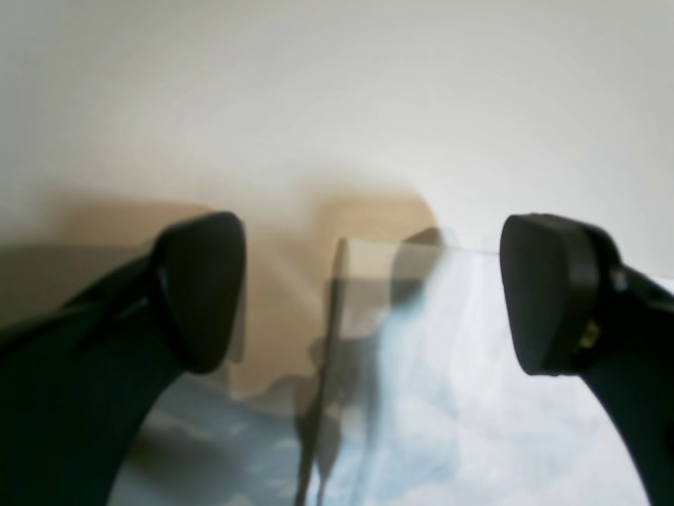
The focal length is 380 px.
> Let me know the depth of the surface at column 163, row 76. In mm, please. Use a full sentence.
Along the camera's viewing axis, the surface at column 163, row 76 is 117 mm out.
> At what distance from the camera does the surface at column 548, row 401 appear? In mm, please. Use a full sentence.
The range from the camera to the surface at column 548, row 401 is 141 mm.
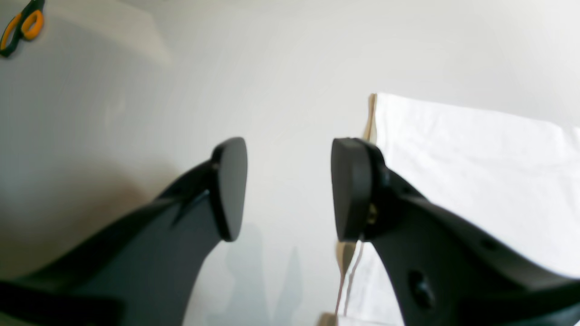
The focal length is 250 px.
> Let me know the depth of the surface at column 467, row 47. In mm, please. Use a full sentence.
Along the camera's viewing axis, the surface at column 467, row 47 is 293 mm out.
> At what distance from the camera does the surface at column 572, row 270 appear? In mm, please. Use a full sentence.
The range from the camera to the surface at column 572, row 270 is 211 mm.
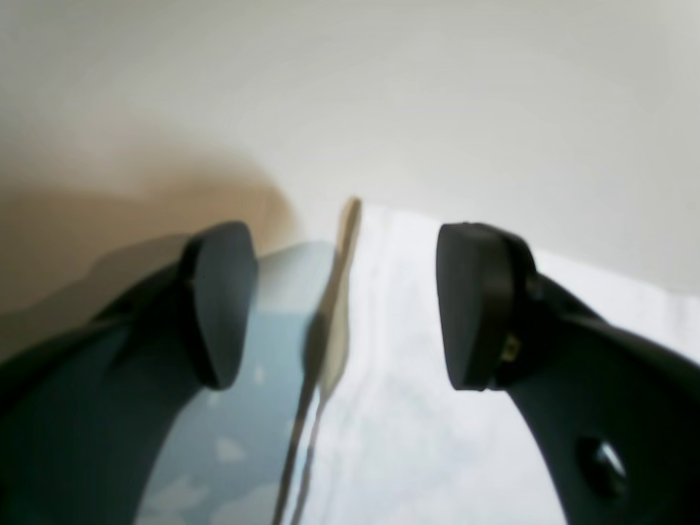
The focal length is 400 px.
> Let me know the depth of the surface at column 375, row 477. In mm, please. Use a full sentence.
Along the camera's viewing axis, the surface at column 375, row 477 is 171 mm out.
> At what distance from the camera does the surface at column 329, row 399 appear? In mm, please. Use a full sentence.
The range from the camera to the surface at column 329, row 399 is 161 mm.
